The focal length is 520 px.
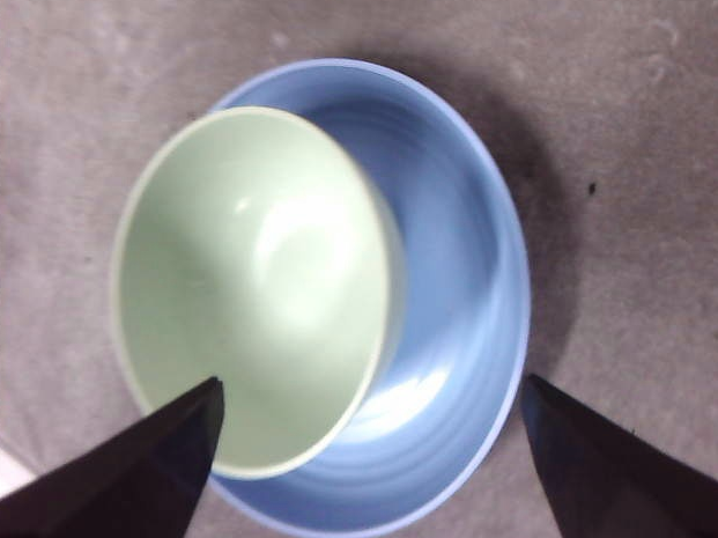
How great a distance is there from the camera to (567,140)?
193 millimetres

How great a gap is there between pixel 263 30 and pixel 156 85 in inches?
3.14

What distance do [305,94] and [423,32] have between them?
0.06m

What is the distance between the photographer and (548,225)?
0.20 meters

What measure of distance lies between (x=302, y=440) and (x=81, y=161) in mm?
253

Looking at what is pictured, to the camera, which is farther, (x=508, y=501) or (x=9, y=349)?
(x=9, y=349)

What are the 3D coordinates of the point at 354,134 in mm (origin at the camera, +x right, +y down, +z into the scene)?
(-2, -60, 234)

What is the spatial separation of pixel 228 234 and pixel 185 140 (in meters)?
0.06

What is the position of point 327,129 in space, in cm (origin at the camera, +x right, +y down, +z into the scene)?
(-1.4, -6.4, 24.0)

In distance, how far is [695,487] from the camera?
0.07m

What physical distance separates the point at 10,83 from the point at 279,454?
35.8cm

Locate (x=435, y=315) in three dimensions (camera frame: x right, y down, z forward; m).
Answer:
(0.032, 0.019, 0.216)

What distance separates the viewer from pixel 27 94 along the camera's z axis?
372 mm

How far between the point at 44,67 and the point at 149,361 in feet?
0.83

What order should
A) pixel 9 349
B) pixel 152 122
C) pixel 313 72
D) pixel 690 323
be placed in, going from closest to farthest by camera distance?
1. pixel 690 323
2. pixel 313 72
3. pixel 152 122
4. pixel 9 349

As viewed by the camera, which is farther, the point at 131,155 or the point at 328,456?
the point at 131,155

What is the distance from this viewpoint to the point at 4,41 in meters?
0.39

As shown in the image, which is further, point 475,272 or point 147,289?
point 147,289

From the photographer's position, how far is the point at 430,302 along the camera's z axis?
21.7cm

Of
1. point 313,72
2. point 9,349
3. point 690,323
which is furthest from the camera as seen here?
point 9,349

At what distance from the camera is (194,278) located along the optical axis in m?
0.25

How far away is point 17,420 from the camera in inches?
14.78

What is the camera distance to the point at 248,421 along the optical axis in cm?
21.8
